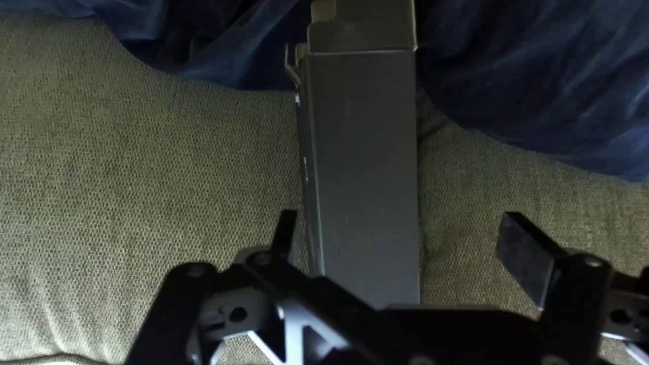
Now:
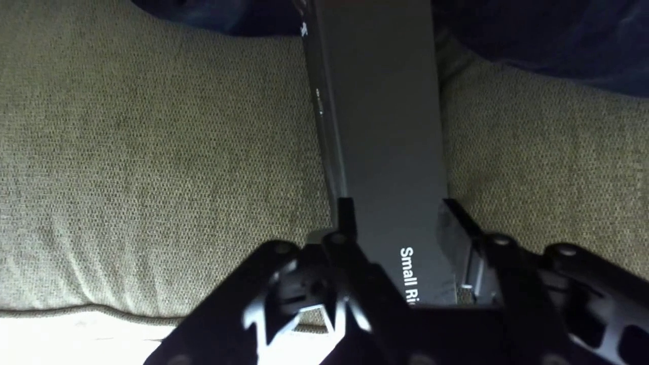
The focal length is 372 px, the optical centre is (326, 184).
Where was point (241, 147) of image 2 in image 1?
[234, 199]
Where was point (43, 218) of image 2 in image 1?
[18, 266]
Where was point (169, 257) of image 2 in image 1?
hidden
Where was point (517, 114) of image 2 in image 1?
[487, 176]
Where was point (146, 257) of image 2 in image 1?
[130, 307]
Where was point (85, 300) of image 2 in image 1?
[56, 350]
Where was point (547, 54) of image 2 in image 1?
[517, 132]
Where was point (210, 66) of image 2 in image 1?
[204, 117]
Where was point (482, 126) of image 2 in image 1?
[456, 184]
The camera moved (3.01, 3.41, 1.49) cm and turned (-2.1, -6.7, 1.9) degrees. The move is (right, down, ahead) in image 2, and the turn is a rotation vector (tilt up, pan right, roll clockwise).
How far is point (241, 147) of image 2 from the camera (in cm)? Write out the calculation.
Same point in image 1: (234, 199)
Lens distortion: small
With the camera's turn undone = (234, 199) rotated by (2.1, 6.7, -1.9) degrees = (279, 187)
Parallax in y = 187 − 147 = 40 px
Pixels from centre = 187 − 184 = 3 px
Depth = (focal length × move down − pixels from centre × move ahead) / parallax = (372 × 3.41 − 3 × 1.49) / 40 = (1268.52 − 4.47) / 40 = 1264.05 / 40 = 31.6 cm
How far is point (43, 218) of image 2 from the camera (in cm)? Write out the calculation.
Same point in image 1: (18, 266)
Lens distortion: small
With the camera's turn undone = (18, 266) rotated by (2.1, 6.7, -1.9) degrees = (89, 254)
Parallax in x = 89 − 43 = 46 px
Pixels from centre = 89 − 326 = -237 px
Depth = (focal length × move right − pixels from centre × move ahead) / parallax = (372 × 3.01 − (-237) × 1.49) / 46 = (1119.72 − (-353.13)) / 46 = 1472.85 / 46 = 32.0 cm
